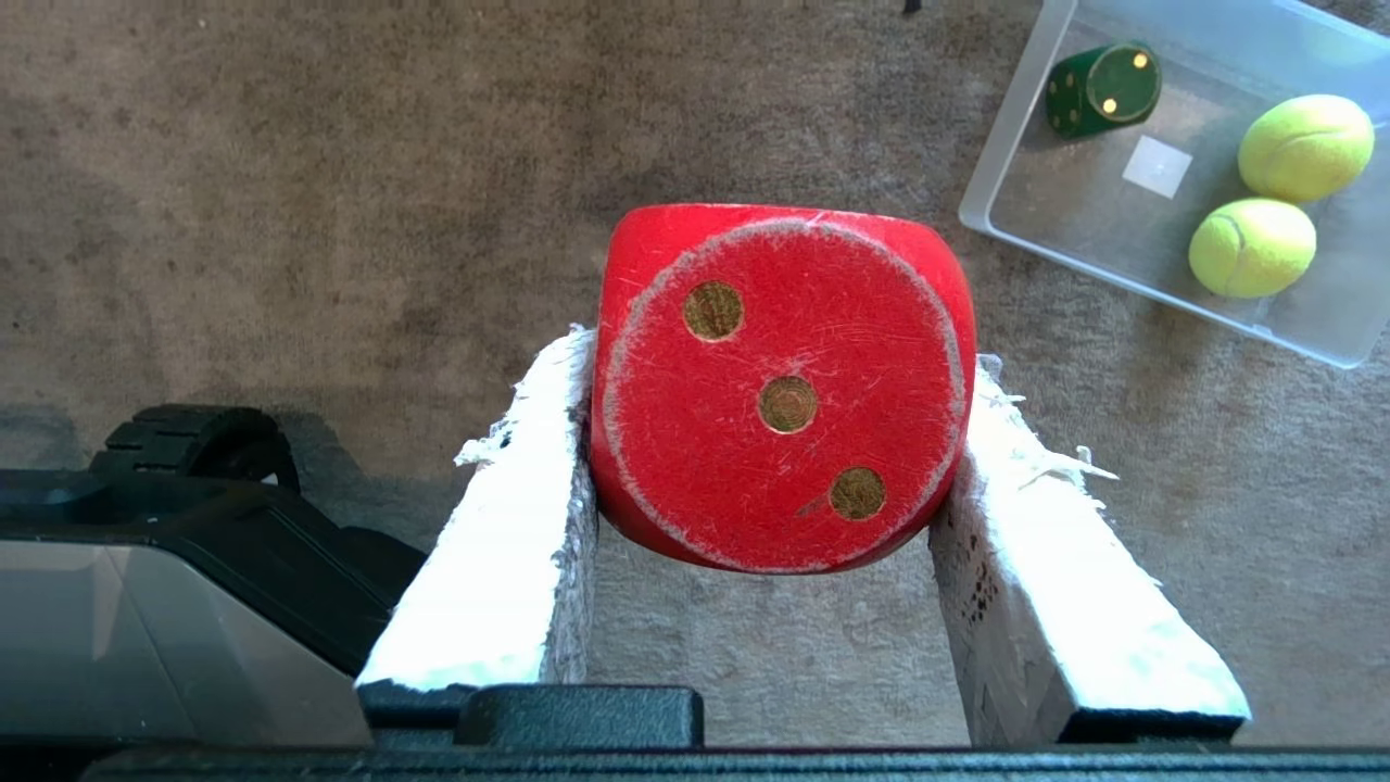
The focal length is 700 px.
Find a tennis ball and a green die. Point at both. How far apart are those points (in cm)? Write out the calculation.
Tennis ball: at (1310, 142), depth ≈ 43.0 cm
Green die: at (1102, 85), depth ≈ 42.3 cm
Gap across the image ≈ 13.9 cm
Depth gap = 43.0 - 42.3 = 0.7 cm
Total distance = √(gap across the image² + depth gap²) = √(13.9² + 0.7²) = 13.9 cm
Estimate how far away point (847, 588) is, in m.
0.55
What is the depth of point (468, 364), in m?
0.51
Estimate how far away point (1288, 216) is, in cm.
43.4
